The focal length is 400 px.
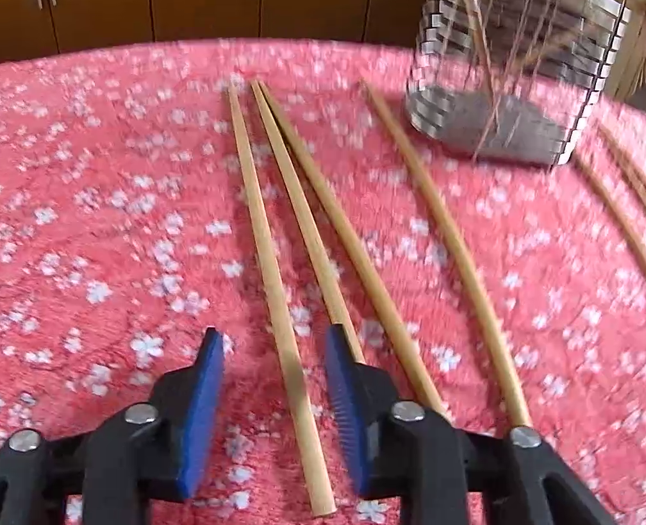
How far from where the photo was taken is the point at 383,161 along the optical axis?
0.224 meters

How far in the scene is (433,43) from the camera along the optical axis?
0.213 metres

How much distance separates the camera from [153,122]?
22.3 cm

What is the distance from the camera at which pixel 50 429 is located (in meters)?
0.105

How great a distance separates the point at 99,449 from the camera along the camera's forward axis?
0.185ft

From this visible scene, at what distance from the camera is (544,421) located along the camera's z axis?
135 mm

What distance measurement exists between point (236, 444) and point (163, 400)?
2.00 inches

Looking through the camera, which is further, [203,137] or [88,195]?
[203,137]

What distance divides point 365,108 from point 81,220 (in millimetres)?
197

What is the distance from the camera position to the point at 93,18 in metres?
0.997

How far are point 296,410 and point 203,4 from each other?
4.473 ft

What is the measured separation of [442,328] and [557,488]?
105mm

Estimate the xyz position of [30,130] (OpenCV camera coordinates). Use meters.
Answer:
(-0.198, -0.089, 0.206)

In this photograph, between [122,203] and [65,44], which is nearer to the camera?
[122,203]

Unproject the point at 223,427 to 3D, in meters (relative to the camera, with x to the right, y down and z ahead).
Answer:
(-0.031, 0.055, 0.121)

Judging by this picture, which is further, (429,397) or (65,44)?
(65,44)

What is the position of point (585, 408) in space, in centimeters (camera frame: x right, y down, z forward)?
(11.8, 6.6, 13.9)

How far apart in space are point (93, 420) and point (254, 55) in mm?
300

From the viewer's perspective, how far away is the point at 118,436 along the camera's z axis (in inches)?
2.42

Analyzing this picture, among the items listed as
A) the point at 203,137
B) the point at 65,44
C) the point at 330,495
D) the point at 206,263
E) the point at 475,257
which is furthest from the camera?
the point at 65,44

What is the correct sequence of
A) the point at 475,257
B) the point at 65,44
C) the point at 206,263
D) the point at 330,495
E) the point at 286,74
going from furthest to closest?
the point at 65,44 > the point at 286,74 > the point at 475,257 > the point at 206,263 > the point at 330,495

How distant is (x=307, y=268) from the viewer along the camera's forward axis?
16.8 centimetres

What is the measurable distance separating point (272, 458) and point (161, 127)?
199mm
